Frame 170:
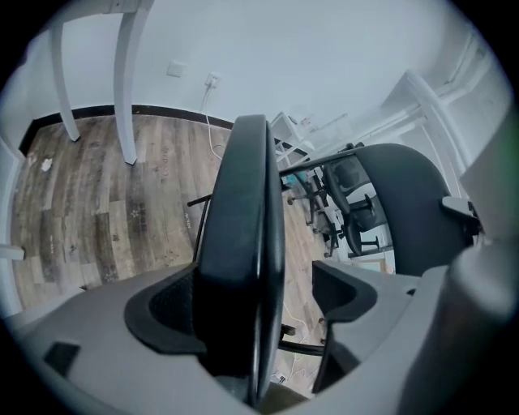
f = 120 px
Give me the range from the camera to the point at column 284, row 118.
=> 1.042 m
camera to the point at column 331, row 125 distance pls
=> 0.818 m
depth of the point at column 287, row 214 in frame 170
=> 1.260 m
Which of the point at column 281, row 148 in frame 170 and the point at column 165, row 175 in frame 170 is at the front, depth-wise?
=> The point at column 165, row 175 in frame 170
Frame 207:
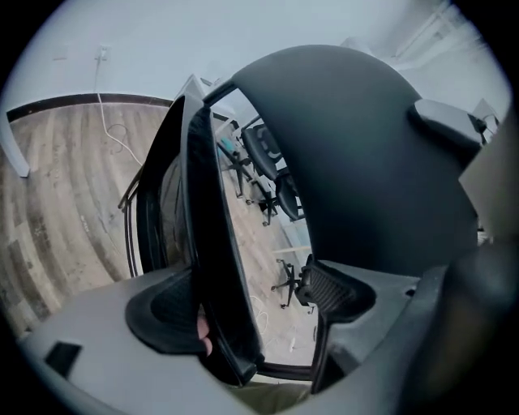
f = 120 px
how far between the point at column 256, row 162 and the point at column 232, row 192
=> 0.501 m
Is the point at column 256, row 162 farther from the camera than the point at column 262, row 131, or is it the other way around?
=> The point at column 262, row 131
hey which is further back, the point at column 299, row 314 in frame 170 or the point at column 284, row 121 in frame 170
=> The point at column 284, row 121 in frame 170
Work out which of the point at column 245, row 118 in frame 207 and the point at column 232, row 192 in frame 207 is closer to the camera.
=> The point at column 232, row 192 in frame 207
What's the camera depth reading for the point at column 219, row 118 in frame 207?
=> 1.534 m
